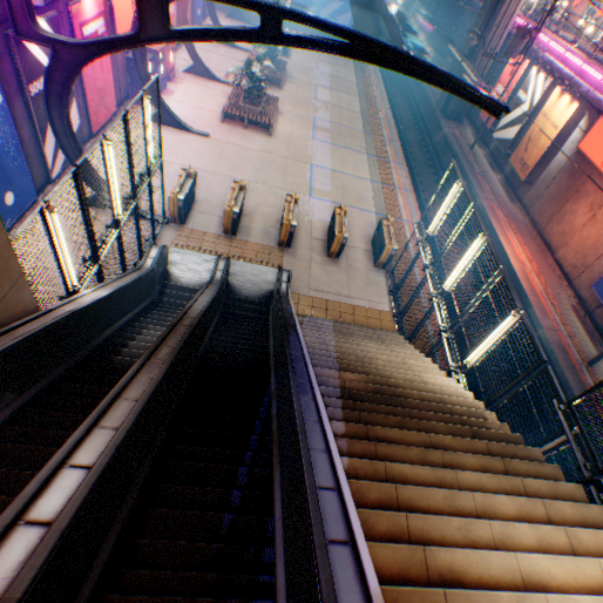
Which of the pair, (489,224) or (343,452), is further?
(489,224)

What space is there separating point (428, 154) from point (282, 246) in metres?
18.8

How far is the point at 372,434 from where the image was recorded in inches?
216

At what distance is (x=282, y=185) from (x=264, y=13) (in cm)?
835

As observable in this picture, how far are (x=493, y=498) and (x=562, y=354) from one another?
12698 millimetres

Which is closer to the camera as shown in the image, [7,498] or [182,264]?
[7,498]

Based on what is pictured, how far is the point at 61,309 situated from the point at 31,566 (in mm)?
5426

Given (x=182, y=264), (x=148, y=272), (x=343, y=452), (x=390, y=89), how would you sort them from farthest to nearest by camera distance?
(x=390, y=89), (x=182, y=264), (x=148, y=272), (x=343, y=452)

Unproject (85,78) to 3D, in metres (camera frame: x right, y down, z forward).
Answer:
(-7.97, -8.25, 14.79)

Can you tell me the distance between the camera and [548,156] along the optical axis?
821 inches

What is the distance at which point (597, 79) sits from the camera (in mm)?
18922

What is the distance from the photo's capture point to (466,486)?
474cm

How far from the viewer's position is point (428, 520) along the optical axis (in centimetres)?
392

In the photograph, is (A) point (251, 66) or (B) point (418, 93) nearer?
(A) point (251, 66)

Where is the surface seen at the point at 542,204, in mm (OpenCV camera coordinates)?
(13501, -5372, 20498)

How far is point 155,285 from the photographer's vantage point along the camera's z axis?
1137 centimetres

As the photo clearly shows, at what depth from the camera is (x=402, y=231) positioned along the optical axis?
17535 mm

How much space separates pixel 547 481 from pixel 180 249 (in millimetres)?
12136

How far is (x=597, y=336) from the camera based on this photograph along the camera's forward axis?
1539cm

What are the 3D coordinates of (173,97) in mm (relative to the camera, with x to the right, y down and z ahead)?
(-6790, -10826, 21006)

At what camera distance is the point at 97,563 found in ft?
9.98

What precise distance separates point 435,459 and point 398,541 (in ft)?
5.68

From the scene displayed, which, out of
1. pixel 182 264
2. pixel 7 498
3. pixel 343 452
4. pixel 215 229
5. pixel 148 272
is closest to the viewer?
pixel 7 498
